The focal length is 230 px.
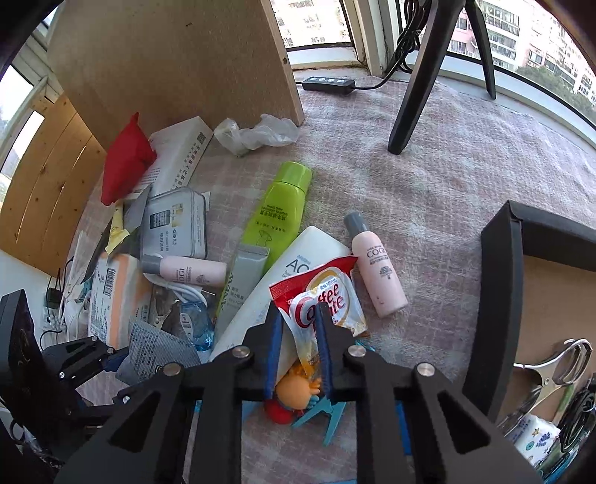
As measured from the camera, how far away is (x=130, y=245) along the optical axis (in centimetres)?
18.3

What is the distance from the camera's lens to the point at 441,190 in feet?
0.491

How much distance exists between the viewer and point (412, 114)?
14.2cm

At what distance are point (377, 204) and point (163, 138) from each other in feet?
0.915

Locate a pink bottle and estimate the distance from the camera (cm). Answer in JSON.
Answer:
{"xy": [376, 276], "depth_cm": 13.0}

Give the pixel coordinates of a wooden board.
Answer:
[179, 60]

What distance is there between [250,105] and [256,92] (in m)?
0.020

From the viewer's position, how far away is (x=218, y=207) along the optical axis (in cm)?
21.1

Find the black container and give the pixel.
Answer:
(499, 298)

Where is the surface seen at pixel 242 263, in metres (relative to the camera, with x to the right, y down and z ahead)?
(-0.040, 0.010, 0.159)

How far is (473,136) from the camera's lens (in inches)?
6.03

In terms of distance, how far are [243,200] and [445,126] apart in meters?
0.212

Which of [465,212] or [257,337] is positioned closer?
[257,337]

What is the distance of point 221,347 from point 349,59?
0.344 meters

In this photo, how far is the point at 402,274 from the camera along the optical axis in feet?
0.467

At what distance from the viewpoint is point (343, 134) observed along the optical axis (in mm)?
195

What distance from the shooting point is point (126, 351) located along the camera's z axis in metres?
0.146

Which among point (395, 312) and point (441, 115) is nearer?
point (395, 312)

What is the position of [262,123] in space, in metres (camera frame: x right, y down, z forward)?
(-0.034, -0.116, 0.190)

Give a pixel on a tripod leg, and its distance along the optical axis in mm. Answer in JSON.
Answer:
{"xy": [421, 82], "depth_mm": 119}

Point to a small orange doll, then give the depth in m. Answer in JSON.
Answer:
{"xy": [296, 391], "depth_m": 0.121}

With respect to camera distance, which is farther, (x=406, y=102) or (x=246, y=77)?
(x=246, y=77)

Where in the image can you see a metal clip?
[558,365]
